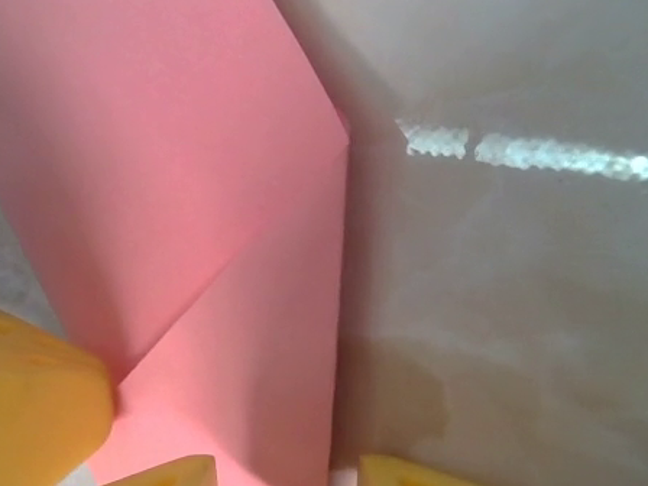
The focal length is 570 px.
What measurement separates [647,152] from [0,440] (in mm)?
101

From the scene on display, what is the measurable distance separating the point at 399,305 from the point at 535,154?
0.03 m

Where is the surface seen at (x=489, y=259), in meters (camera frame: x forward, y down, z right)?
(0.077, 0.002, 0.022)

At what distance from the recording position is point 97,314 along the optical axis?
128 millimetres

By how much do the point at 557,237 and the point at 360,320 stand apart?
0.03 m

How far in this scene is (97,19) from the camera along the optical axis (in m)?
0.11

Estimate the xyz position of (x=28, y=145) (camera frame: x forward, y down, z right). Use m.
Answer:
(0.132, -0.023, -0.071)

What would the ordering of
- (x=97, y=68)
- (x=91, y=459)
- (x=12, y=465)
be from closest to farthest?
(x=12, y=465), (x=97, y=68), (x=91, y=459)

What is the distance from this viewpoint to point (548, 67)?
0.07 metres

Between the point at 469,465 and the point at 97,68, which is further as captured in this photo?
the point at 97,68

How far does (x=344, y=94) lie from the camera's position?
85 mm

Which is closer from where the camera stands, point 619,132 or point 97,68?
point 619,132

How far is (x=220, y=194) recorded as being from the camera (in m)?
0.10

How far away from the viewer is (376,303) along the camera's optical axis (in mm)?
87

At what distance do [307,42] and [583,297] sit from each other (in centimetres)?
5.3

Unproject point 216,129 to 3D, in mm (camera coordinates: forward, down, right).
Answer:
(97, -19, -19)

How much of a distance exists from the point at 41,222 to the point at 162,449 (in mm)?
62

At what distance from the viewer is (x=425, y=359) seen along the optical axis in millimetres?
84

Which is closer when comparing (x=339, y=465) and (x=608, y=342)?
(x=608, y=342)

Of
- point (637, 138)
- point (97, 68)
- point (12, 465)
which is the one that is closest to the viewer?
point (637, 138)

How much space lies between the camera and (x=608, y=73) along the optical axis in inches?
2.59

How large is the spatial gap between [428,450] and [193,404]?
0.163ft

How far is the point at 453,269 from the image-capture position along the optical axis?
0.262 feet
